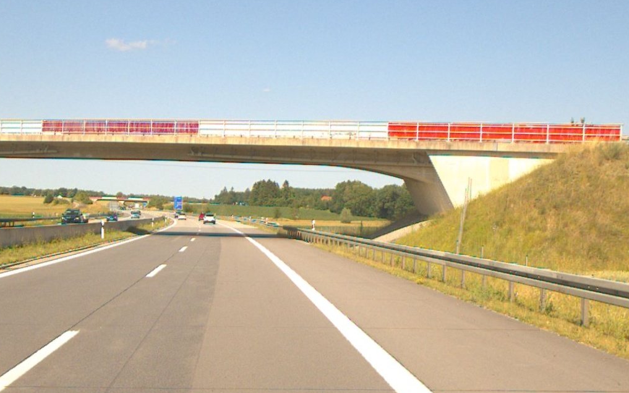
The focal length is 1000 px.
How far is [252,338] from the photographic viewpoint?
12.6 meters

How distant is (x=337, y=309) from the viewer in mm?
16891

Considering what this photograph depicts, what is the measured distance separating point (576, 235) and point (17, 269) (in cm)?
2866

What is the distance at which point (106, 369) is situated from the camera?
9.76 metres

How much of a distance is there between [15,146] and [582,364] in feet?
233

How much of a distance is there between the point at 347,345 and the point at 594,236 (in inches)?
1455

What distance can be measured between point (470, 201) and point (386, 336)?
140ft

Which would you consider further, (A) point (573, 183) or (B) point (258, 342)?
(A) point (573, 183)

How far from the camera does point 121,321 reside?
46.8ft

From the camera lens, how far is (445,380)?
9480 millimetres

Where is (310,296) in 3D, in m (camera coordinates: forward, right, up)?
(19.29, -0.07, -1.84)

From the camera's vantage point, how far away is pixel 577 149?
5391 cm

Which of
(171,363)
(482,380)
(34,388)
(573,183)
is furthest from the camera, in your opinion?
(573,183)

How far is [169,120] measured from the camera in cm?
6845

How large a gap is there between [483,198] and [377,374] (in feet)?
148

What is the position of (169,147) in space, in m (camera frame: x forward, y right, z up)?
(70.50, -10.28, 3.31)

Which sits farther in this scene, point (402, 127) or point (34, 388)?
point (402, 127)

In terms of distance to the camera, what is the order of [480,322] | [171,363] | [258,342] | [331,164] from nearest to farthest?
[171,363]
[258,342]
[480,322]
[331,164]

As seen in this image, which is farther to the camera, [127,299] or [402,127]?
[402,127]

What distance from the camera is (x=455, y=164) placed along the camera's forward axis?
58933mm

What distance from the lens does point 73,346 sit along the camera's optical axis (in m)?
11.4

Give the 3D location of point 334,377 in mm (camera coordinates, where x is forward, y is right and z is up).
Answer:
(9502, 184, -1648)

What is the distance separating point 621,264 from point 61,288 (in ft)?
95.2
